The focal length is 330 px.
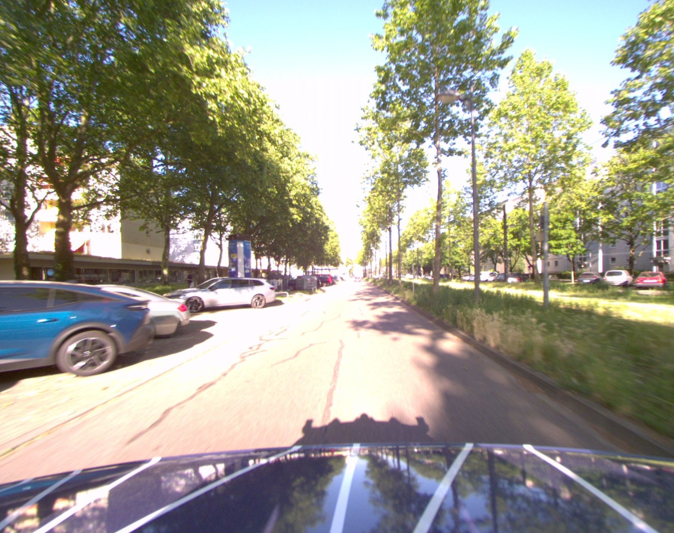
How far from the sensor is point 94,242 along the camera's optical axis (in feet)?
147

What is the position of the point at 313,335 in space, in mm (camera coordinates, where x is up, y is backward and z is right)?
(-1942, -9402, -642)

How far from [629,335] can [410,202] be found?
114 ft

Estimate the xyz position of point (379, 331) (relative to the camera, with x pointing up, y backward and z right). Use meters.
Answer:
(-1.87, -9.37, 1.25)

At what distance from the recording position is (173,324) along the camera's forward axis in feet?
28.3

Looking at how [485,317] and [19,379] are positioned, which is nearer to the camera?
[19,379]

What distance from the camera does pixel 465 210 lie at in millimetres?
39035

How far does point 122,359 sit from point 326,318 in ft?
25.4

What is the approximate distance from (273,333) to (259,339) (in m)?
0.98

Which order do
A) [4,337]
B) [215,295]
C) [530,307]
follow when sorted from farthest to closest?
1. [215,295]
2. [530,307]
3. [4,337]

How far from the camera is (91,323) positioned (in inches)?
214

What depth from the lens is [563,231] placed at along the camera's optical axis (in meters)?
36.4

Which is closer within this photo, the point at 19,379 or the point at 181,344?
the point at 19,379

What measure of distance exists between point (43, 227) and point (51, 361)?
51375mm

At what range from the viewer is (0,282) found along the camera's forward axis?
28958 millimetres

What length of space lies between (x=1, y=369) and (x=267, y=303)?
11.3m

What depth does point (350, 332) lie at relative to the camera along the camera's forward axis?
961 cm

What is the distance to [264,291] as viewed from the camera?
52.3 ft

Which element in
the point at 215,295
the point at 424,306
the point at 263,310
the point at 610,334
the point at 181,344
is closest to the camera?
the point at 610,334

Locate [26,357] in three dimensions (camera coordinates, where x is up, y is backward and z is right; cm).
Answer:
(-128, -493, -434)

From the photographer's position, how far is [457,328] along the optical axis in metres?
8.04

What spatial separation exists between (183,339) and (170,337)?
715mm

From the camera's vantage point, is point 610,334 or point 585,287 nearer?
point 610,334
